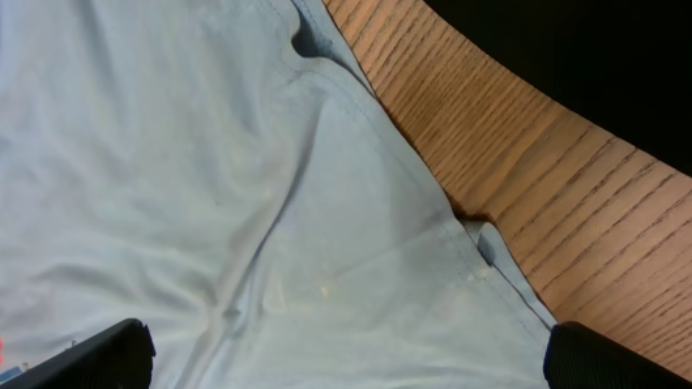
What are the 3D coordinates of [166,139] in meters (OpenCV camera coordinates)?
(-0.106, -0.033, 0.250)

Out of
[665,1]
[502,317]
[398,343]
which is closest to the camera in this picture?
[665,1]

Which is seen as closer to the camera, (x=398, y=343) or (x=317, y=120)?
(x=317, y=120)

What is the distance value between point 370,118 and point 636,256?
0.144 metres

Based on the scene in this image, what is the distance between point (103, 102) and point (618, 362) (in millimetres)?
278

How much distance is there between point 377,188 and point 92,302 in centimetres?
25.4

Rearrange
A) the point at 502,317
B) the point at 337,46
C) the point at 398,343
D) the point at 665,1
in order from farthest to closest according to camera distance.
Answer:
the point at 398,343 > the point at 502,317 > the point at 337,46 > the point at 665,1

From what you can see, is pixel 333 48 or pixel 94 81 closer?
pixel 333 48

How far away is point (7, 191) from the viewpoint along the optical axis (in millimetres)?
309

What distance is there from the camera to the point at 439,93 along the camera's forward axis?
0.198 meters

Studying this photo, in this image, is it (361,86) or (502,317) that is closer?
(361,86)

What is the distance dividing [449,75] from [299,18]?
0.252 feet

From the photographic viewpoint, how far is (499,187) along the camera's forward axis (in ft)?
0.677

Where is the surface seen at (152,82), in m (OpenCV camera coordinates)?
(-0.110, -0.063, 0.239)

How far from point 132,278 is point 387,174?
0.678 ft

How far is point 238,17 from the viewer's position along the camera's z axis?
211mm

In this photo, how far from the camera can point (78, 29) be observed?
240 millimetres

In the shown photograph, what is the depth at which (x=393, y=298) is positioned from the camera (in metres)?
0.247

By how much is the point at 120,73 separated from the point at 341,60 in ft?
0.437

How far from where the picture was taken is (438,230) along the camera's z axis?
0.734 feet

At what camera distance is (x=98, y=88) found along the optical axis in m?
0.251

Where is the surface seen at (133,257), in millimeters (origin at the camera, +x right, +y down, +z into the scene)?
(-148, 44, 296)

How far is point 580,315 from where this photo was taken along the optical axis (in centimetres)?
21.9
